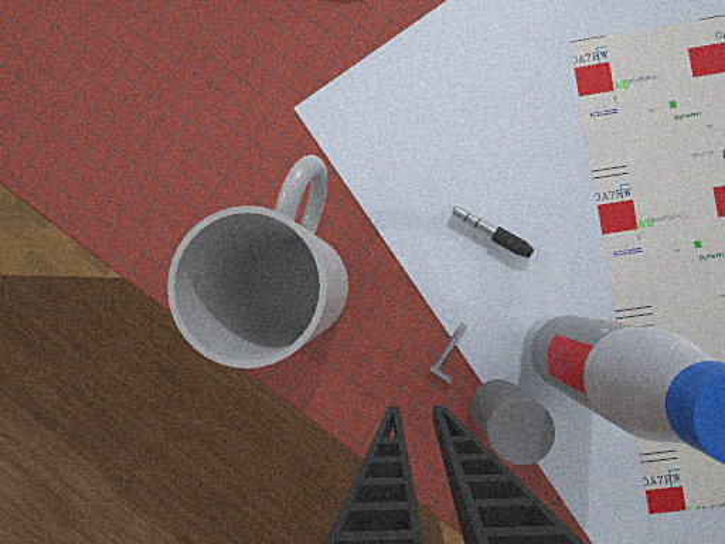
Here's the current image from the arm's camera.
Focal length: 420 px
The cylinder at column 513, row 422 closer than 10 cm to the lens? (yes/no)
No.
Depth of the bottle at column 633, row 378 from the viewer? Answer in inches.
That's 6.1 in.
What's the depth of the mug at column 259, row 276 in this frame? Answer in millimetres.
I'd say 274 mm.
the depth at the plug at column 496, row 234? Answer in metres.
Close to 0.259 m.
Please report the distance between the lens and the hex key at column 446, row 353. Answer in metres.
The hex key at column 446, row 353 sits about 0.263 m away.
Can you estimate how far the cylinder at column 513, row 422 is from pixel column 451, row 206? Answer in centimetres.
The distance is about 13.2 cm.
